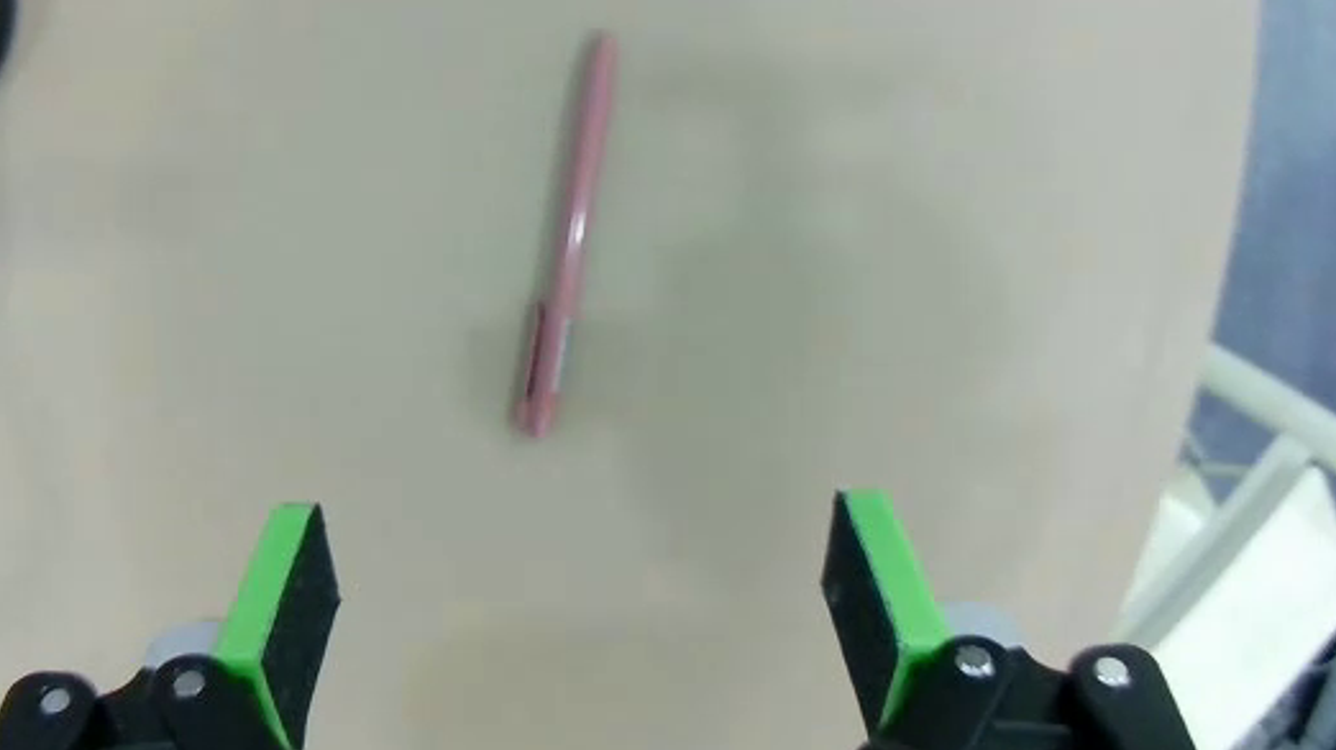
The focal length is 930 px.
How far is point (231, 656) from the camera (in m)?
0.101
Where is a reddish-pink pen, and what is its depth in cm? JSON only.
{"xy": [574, 241], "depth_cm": 31.2}
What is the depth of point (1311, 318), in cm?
134.9
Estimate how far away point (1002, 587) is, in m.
0.342
